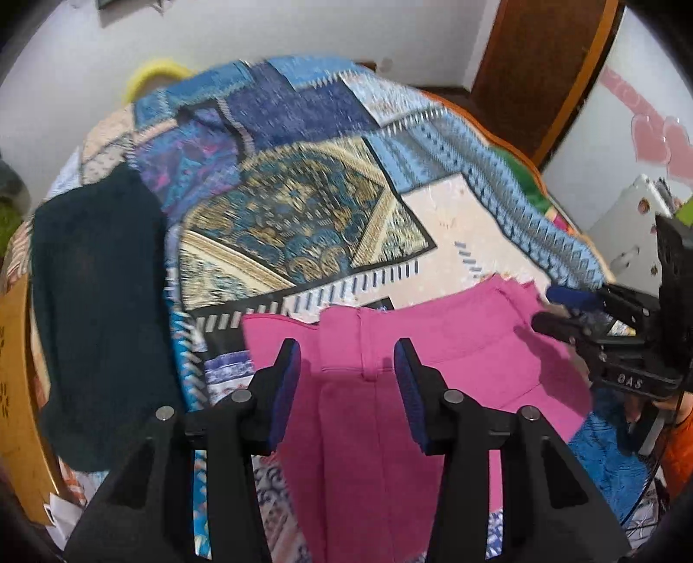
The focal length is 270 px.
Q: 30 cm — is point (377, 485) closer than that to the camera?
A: Yes.
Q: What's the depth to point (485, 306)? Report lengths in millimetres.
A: That's 213 mm.
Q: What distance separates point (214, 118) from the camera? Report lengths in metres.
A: Roughly 0.340 m.
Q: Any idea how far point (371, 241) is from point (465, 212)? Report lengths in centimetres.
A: Close to 12.4 cm.
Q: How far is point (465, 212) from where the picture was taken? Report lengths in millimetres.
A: Somewhere near 283 mm.
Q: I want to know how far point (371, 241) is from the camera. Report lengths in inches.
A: The camera is 10.0 in from point (371, 241).
